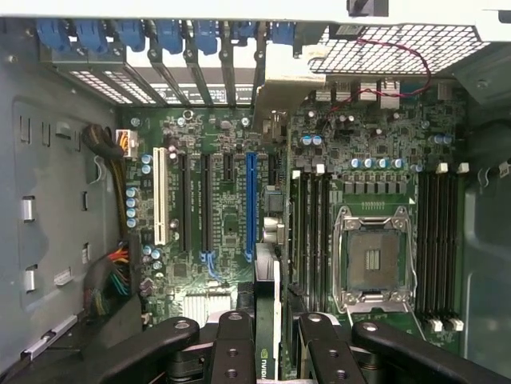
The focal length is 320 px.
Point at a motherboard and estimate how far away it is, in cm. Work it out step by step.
Pixel: (327, 192)
Edges: (127, 215), (456, 219)
Size in the image = √((456 − 127)² + (219 − 215)²) = 329 px
Physical size ≈ 30.8 cm
Depth = focal length × physical size / size in the image = 320 × 30.8 / 329 = 30.0 cm
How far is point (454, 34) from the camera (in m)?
0.170
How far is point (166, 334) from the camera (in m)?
0.092
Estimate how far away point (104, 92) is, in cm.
23.5
